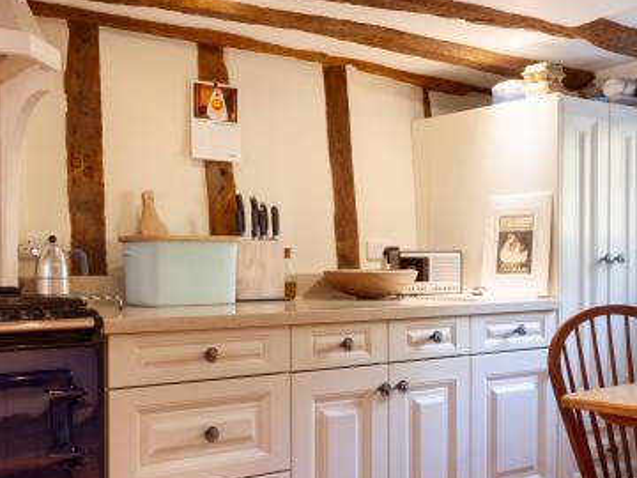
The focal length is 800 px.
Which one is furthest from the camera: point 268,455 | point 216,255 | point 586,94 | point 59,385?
point 586,94

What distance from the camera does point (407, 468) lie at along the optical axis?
283cm

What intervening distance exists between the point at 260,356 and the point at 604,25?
2164 millimetres

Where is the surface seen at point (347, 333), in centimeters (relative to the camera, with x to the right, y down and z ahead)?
(8, 31, 265)

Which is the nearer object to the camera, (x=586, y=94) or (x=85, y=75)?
(x=85, y=75)

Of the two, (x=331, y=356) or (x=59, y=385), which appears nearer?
(x=59, y=385)

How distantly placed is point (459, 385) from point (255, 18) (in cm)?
156

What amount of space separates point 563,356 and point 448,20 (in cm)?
147

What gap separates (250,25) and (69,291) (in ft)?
4.20

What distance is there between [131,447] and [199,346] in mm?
342

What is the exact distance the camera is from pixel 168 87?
3.20m

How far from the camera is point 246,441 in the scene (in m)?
2.39

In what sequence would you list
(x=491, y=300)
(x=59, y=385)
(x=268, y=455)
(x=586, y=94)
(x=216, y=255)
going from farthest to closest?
(x=586, y=94)
(x=491, y=300)
(x=216, y=255)
(x=268, y=455)
(x=59, y=385)

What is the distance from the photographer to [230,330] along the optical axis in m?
2.35

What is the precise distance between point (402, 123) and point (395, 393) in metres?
1.69

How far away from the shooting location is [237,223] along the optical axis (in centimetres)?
327

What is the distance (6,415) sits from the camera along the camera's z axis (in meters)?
1.88

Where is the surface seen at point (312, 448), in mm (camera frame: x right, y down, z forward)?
(-30, 670, 2544)

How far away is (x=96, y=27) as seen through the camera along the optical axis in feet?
9.84

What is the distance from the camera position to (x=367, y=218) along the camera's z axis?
12.6 ft

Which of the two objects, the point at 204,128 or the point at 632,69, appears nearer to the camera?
the point at 204,128

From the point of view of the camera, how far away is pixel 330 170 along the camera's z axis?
372 centimetres

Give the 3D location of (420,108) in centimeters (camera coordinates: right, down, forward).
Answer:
(48, -64, 417)
